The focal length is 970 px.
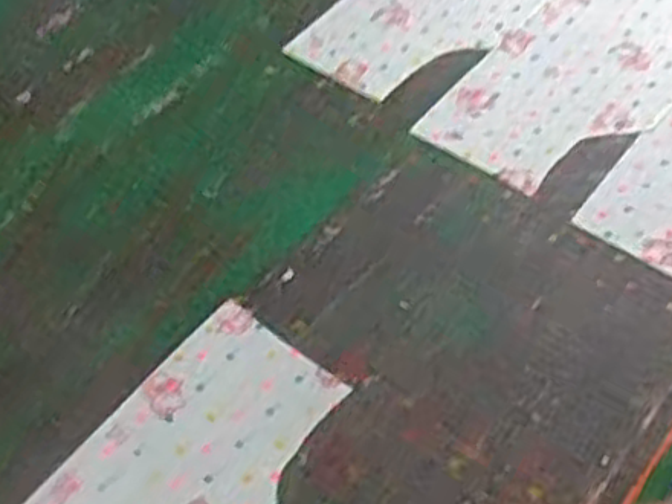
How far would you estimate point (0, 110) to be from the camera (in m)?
0.823

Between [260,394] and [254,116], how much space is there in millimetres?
255

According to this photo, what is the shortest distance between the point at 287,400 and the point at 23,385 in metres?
0.195

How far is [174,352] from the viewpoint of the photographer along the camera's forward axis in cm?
67.7

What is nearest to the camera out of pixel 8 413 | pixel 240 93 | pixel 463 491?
pixel 463 491

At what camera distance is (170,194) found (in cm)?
77.1

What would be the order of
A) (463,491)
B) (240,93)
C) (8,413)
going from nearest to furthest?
(463,491)
(8,413)
(240,93)

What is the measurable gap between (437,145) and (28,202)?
1.076 ft

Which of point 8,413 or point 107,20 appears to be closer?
point 8,413

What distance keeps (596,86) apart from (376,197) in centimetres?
21.7

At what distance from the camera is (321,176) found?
0.771 meters

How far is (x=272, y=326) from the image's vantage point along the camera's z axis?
0.690 meters

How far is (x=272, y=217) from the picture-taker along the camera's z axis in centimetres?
74.6

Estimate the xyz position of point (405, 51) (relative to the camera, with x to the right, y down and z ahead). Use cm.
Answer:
(6.1, -17.7, 84.4)

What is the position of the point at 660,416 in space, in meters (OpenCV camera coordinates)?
(0.210, 0.106, 0.640)

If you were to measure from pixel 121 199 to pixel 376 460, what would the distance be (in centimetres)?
30.1

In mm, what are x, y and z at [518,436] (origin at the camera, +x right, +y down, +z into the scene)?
(116, 116, 629)

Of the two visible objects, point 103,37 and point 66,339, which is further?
point 103,37

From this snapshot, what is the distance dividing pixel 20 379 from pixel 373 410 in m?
0.255

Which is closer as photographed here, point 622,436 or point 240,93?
point 622,436

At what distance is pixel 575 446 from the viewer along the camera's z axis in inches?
24.78

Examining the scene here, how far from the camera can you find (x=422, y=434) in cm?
62.9

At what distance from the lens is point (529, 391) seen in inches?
25.39
